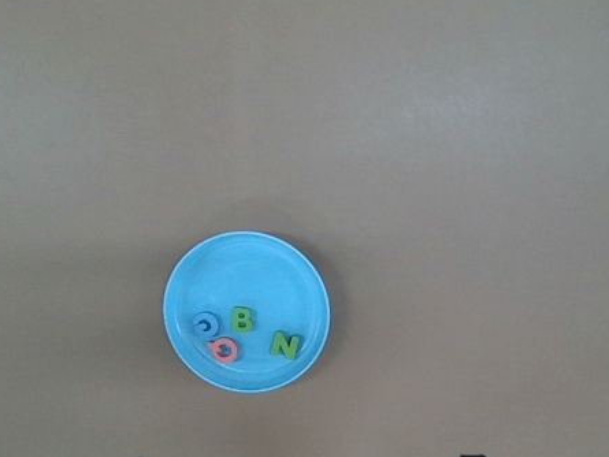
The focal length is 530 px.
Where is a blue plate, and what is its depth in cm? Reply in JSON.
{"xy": [245, 308], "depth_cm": 64.5}
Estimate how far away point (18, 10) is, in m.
0.594
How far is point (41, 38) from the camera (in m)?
0.599
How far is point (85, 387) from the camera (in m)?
0.680
